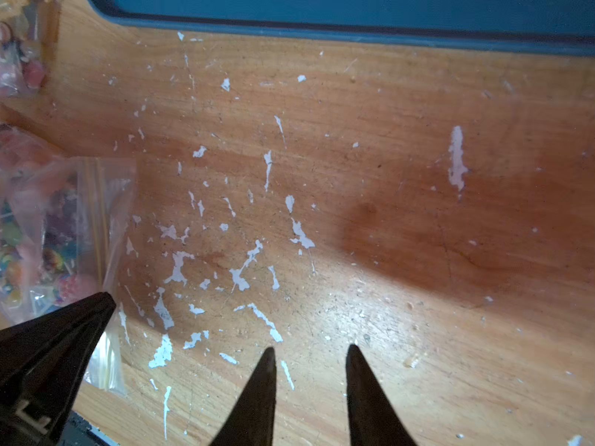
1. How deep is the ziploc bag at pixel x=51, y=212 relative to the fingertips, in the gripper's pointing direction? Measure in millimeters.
Roughly 111 millimeters.
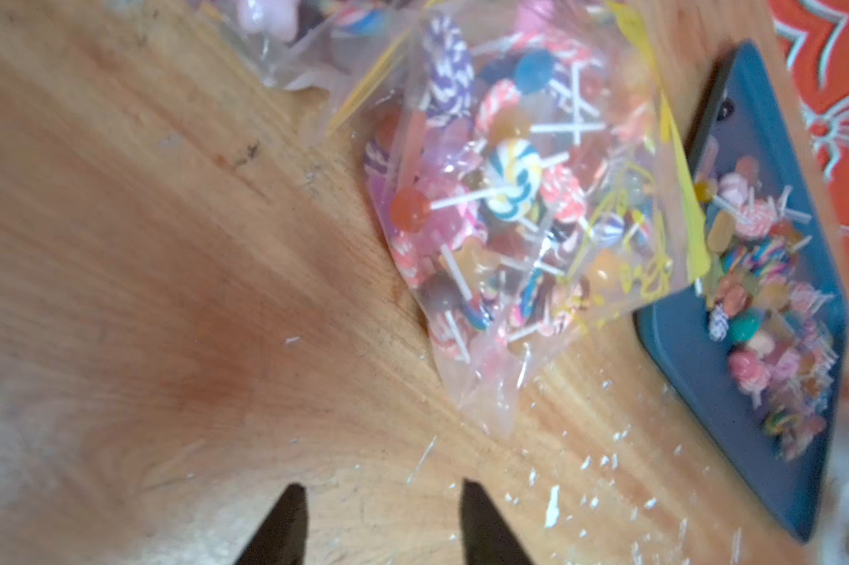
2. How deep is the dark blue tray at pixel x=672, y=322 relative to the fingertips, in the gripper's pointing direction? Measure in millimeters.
Roughly 153 millimeters.
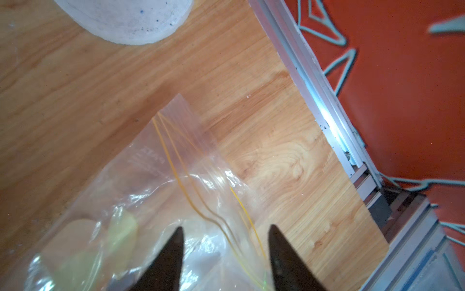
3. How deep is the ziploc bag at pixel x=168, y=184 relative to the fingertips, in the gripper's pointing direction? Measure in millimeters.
Roughly 55 millimeters.
